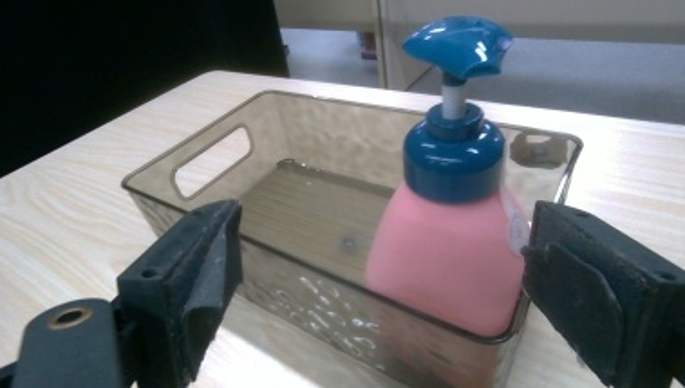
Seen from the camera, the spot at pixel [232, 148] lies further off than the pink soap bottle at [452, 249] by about thirty centimetres.
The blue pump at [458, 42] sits eleven centimetres from the camera.
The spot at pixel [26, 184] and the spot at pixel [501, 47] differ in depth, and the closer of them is the spot at pixel [501, 47].
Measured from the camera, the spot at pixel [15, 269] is thirty-four centimetres away.
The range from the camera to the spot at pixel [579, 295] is eight centimetres.
